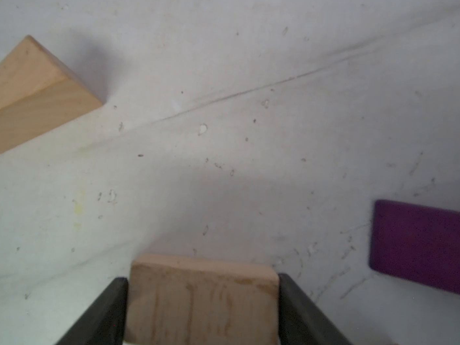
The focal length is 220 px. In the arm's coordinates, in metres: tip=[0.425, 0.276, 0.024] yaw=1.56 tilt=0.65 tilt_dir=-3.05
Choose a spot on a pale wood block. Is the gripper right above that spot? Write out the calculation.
Pale wood block: pixel (201, 311)
Where the gripper would land: (200, 289)
Offset right in the image ≈ 0.002 m
Offset up in the image ≈ -0.003 m
Image right, in the arm's axes = (cos(yaw), sin(yaw)) = (cos(1.56), sin(1.56)) = (0.011, 1.000)
Image up, in the arm's axes = (-sin(yaw), cos(yaw)) = (-1.000, 0.011)
Move = offset right × image right + offset up × image up = 0.002 × (0.011, 1.000) + (-0.003) × (-1.000, 0.011) = (0.003, 0.002) m
New position = tip + move = (0.425, 0.276) + (0.003, 0.002) = (0.428, 0.278) m
Length of the move = √(0.003² + 0.002²) = 0.004 m
Lined up (within 0.02 m)? 0.004 < 0.02, so yes
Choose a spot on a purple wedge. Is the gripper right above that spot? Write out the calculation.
Purple wedge: pixel (445, 252)
Where the gripper would land: (200, 289)
Offset right in the image ≈ 0.097 m
Offset up in the image ≈ 0.016 m
Image right, in the arm's axes = (cos(yaw), sin(yaw)) = (cos(1.56), sin(1.56)) = (0.011, 1.000)
Image up, in the arm's axes = (-sin(yaw), cos(yaw)) = (-1.000, 0.011)
Move = offset right × image right + offset up × image up = 0.097 × (0.011, 1.000) + 0.016 × (-1.000, 0.011) = (-0.015, 0.097) m
New position = tip + move = (0.425, 0.276) + (-0.015, 0.097) = (0.410, 0.373) m
Length of the move = √((-0.015)² + 0.097²) = 0.098 m
Lined up (within 0.02 m)? 0.098 ≥ 0.02, so no
